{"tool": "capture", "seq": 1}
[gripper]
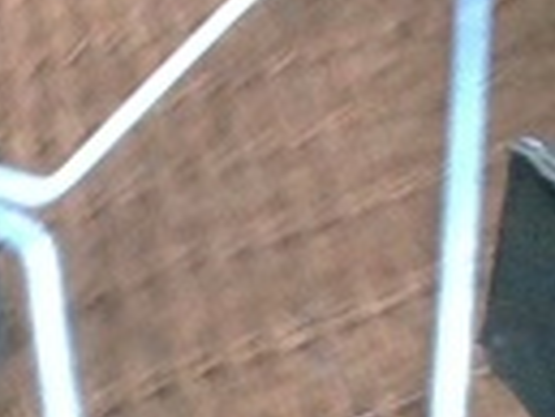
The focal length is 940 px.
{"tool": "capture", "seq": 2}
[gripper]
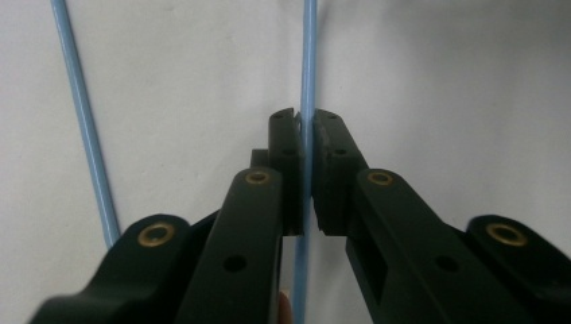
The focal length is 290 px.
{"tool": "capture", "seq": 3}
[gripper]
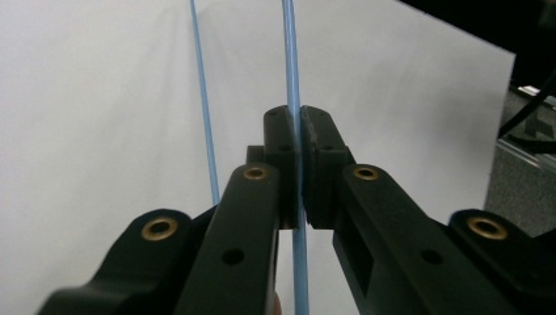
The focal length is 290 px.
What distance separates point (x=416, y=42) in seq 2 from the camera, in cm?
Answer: 12.4 centimetres or so.
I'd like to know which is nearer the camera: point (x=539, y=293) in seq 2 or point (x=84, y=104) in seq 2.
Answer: Point (x=539, y=293) in seq 2 is the nearer one.
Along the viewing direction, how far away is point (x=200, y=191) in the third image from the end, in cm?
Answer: Its depth is about 24.5 centimetres.
